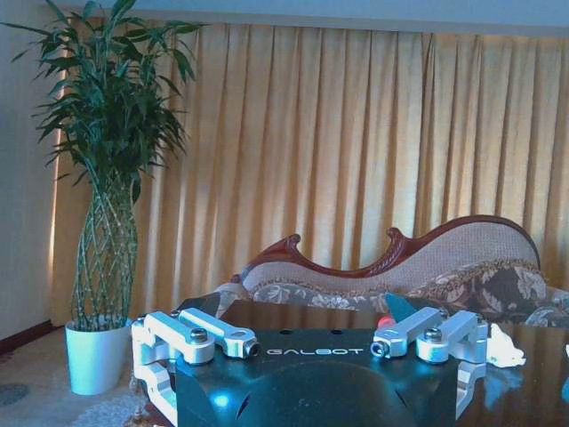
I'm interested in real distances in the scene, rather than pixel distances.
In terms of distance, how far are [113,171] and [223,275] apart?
107.3 cm

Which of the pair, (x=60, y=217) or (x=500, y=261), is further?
(x=60, y=217)

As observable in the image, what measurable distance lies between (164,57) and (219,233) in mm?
1350

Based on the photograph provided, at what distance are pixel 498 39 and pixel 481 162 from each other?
88.4 centimetres

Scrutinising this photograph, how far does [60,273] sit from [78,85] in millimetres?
1488

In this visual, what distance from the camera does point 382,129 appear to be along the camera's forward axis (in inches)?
98.03

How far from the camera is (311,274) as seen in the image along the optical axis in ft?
6.430

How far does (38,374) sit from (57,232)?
1.010 metres

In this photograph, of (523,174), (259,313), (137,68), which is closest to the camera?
(259,313)

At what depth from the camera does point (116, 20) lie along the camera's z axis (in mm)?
1754

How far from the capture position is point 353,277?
1.962 metres

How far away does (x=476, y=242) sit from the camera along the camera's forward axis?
1902mm

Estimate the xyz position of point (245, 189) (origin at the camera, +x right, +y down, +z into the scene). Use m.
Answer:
(-0.295, -0.209, 2.548)

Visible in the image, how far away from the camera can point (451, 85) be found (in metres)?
2.492

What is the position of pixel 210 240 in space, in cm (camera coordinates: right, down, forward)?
(-56.0, 16.8, 257.6)

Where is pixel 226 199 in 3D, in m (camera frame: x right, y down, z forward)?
(-0.439, -0.132, 2.557)

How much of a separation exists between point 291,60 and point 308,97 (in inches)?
11.83

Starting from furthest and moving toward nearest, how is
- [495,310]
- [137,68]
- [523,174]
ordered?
1. [523,174]
2. [137,68]
3. [495,310]

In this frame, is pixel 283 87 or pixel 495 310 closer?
pixel 495 310

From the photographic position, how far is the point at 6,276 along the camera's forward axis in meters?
2.214

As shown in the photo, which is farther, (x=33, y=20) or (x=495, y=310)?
(x=33, y=20)

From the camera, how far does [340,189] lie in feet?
8.246

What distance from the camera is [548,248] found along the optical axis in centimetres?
247.4
